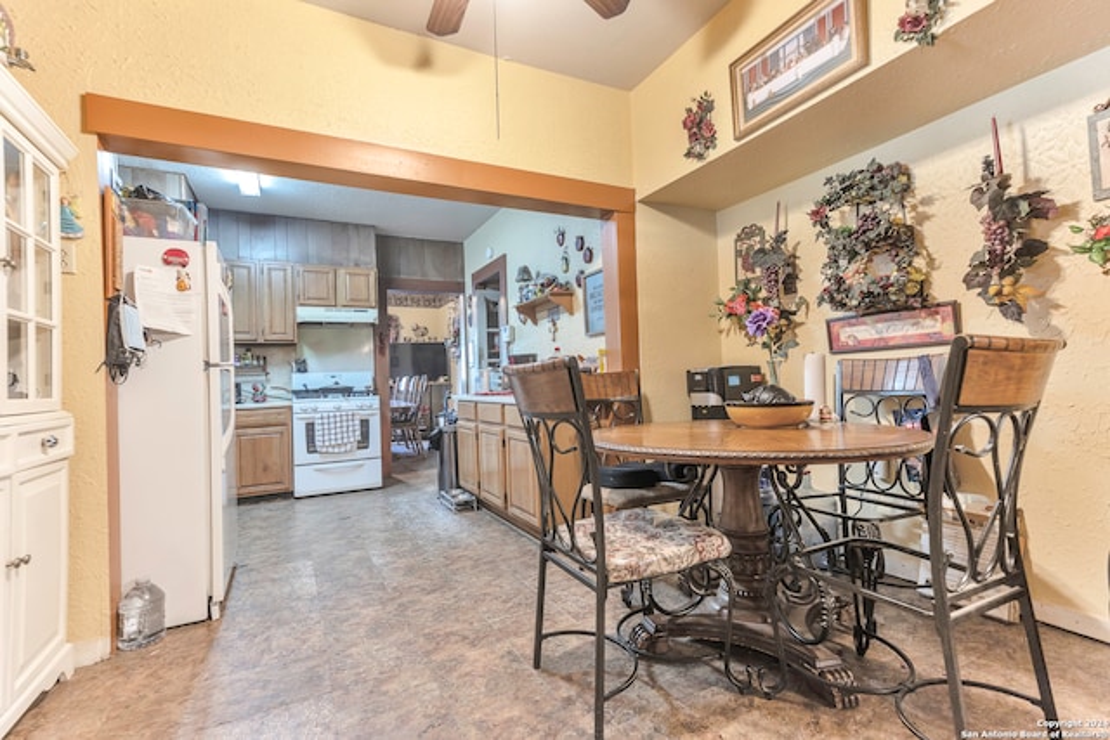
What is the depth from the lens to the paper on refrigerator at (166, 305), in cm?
203.5
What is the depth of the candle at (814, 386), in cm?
190.1
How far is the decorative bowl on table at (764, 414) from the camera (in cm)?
172.5
